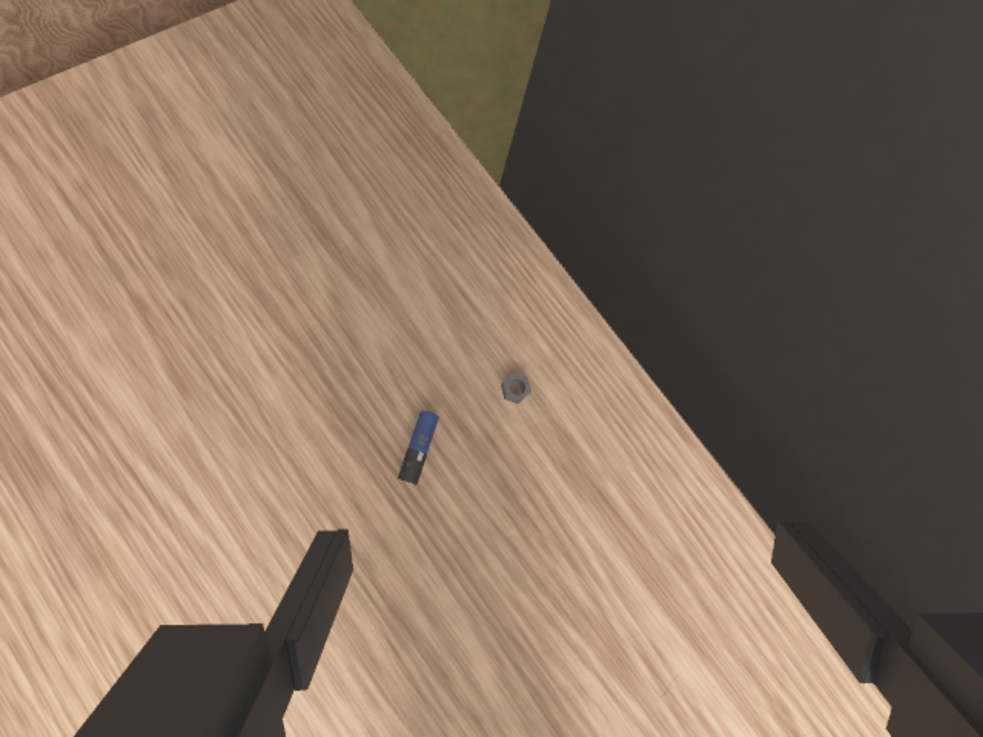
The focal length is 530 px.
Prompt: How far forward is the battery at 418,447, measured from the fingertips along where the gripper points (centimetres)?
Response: 24.4

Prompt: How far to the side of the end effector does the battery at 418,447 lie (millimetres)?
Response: left 65

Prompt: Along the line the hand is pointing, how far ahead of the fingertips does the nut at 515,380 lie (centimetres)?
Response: 28.8

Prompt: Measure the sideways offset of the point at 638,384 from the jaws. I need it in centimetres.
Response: right 9.8

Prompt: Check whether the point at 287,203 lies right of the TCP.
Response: No

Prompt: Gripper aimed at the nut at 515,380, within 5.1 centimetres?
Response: No

